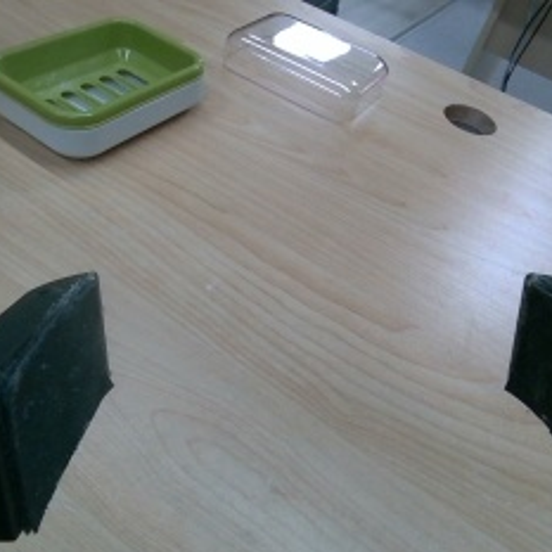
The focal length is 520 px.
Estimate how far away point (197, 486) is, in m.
0.209
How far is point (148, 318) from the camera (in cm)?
25.8
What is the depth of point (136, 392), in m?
0.231
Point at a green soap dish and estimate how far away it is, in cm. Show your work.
Location: (91, 84)
Endpoints: (4, 115), (200, 57)
Span in the image = sqrt((200 - 4)^2 + (115 - 57)^2) = 204 px
Actual span: about 13.7 cm
Depth = focal length * actual span / span in the image = 520 * 13.7 / 204 = 34.9 cm
